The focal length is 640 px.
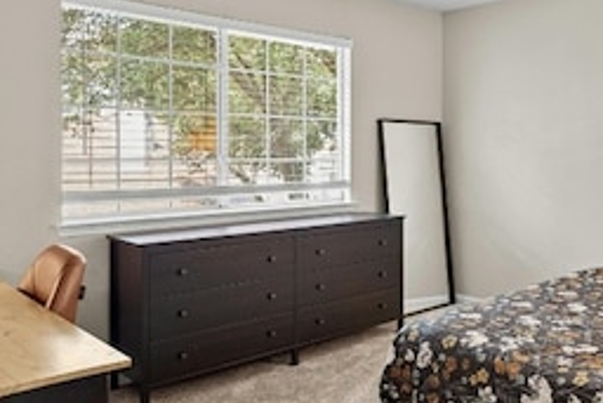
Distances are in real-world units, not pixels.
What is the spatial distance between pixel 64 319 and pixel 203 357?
4.55ft

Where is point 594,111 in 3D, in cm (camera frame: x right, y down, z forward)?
(211, -65, 426)

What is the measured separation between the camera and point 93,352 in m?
2.03

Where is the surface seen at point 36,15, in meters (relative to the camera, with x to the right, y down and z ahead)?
(-1.31, -0.98, 3.75)

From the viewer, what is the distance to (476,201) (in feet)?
17.2

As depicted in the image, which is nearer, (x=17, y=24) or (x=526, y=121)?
(x=17, y=24)

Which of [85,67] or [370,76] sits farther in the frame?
[370,76]

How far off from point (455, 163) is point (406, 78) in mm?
848

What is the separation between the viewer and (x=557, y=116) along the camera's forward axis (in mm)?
4531

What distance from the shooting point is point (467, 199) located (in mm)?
5335

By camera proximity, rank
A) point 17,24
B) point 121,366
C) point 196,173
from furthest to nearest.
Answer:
point 196,173, point 17,24, point 121,366

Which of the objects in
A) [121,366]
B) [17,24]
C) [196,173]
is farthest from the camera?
[196,173]

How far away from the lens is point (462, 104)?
5.32m

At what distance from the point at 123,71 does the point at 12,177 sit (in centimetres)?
83

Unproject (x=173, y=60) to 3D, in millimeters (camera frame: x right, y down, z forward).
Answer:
(-730, -880, 4222)

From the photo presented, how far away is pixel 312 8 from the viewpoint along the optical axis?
4705 millimetres

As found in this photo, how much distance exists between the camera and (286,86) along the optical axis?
15.5ft

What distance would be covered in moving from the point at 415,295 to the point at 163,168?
226 cm

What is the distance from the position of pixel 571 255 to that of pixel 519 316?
2.32m

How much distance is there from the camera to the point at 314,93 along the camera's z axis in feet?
16.0

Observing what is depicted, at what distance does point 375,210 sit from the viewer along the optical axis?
516 cm

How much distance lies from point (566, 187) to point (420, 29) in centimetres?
187
